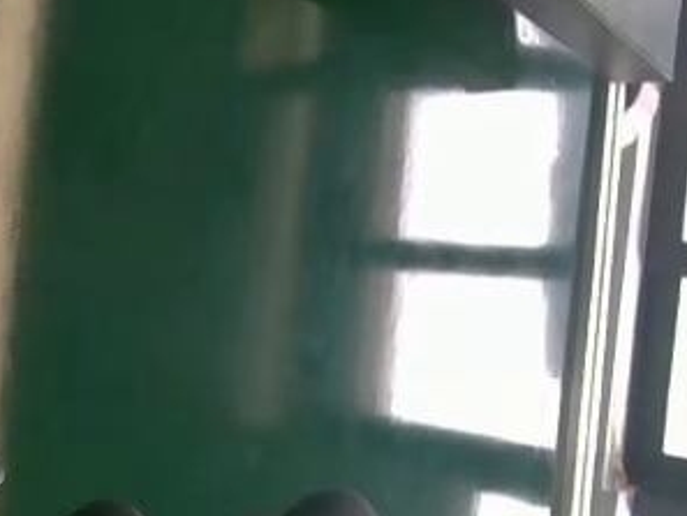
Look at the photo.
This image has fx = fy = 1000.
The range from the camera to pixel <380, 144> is 48.9 centimeters.
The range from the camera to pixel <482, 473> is 62.8 centimeters.
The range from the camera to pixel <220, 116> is 38.3 centimeters.
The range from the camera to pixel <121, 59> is 33.3 centimeters.
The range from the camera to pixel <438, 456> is 57.3 centimeters.
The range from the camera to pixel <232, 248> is 39.6 centimeters.
